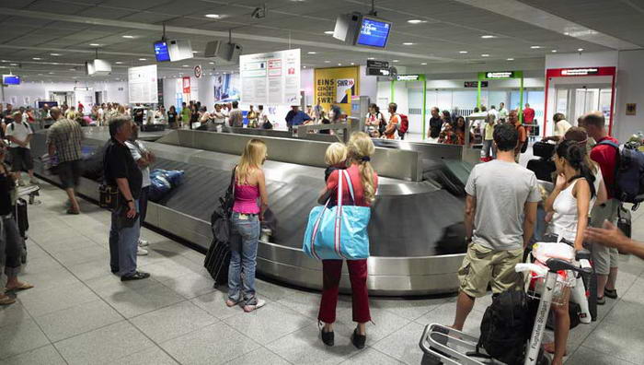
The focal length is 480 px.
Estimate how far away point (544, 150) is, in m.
7.543
